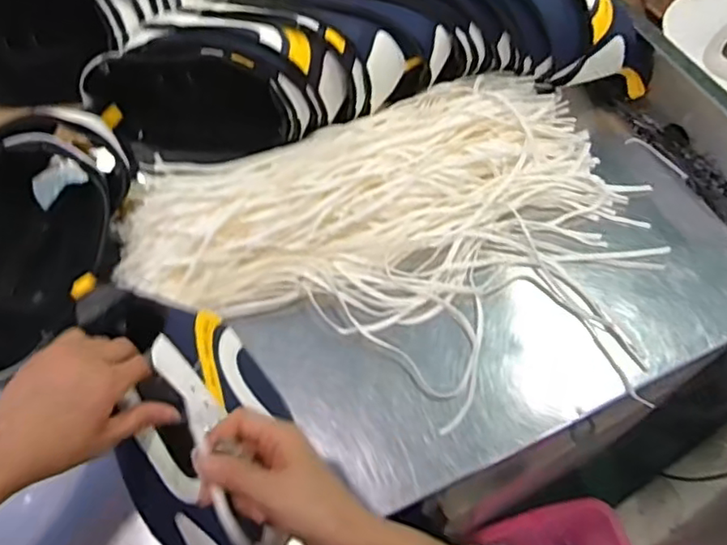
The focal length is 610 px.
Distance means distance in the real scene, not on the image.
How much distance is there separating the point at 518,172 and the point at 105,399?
437 millimetres

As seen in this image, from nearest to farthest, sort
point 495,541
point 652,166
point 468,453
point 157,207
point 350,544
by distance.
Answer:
point 350,544, point 468,453, point 157,207, point 652,166, point 495,541

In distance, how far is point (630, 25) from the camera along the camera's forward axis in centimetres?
63.8

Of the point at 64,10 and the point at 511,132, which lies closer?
the point at 511,132

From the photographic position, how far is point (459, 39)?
0.646 metres

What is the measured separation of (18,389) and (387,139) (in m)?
0.398

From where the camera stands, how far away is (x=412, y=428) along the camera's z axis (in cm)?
53.9

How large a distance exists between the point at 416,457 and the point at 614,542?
2.373ft

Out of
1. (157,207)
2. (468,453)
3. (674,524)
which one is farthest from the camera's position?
(674,524)

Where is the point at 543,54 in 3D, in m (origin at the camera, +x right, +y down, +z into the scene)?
(0.191, -0.233, 0.642)

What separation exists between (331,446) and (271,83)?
34.7cm

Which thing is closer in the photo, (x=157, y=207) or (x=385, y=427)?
(x=385, y=427)

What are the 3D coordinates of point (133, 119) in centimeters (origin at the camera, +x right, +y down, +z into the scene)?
(-26.5, -17.7, 68.3)

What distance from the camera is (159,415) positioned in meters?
0.470

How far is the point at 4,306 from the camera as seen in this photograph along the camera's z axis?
0.596 m

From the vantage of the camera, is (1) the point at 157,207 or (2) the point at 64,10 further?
(2) the point at 64,10

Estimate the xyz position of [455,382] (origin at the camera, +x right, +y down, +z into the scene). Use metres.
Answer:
(0.081, 0.097, 0.553)

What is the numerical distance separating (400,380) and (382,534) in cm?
16.8

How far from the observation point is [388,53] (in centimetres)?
61.1

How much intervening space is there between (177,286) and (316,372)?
0.504 feet

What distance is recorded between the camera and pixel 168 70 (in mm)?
665

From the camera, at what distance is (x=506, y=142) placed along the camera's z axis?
0.631 metres

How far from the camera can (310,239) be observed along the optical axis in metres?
0.594
